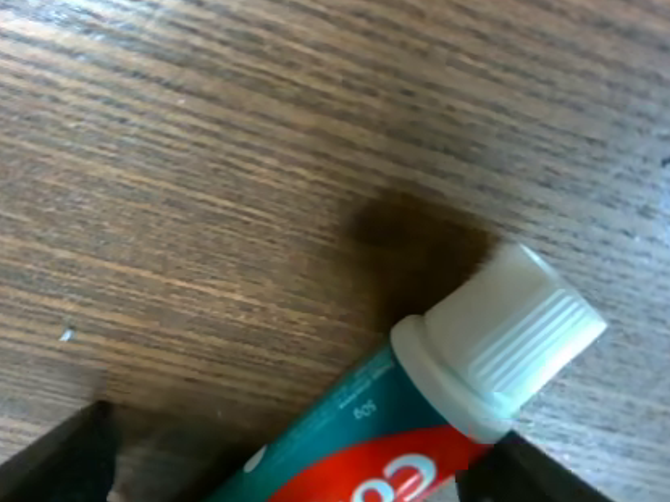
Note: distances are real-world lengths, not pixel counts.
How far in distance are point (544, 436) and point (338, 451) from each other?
49 mm

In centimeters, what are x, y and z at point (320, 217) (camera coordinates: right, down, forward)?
(-0.2, -0.5, 8.1)

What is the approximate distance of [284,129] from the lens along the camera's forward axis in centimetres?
7.5

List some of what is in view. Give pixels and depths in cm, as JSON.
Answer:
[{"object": "toothpaste tube", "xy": [417, 414], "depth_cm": 7.2}]

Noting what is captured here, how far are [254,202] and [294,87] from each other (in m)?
0.02

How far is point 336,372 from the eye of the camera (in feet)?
0.30

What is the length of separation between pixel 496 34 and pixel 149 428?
0.09 meters

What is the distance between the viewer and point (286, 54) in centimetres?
7.1

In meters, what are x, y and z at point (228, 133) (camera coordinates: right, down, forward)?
(-0.015, -0.017, 0.074)

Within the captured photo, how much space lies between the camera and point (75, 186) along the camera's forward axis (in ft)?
0.25

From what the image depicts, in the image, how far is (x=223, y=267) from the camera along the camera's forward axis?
0.271 feet

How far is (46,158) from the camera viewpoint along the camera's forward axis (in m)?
0.07

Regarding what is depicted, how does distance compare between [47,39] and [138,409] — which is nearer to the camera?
[47,39]

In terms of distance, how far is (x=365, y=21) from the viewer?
70 millimetres

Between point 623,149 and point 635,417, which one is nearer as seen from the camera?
point 623,149

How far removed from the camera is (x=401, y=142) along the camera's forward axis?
7.7 cm

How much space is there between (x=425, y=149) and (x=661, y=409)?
70 millimetres
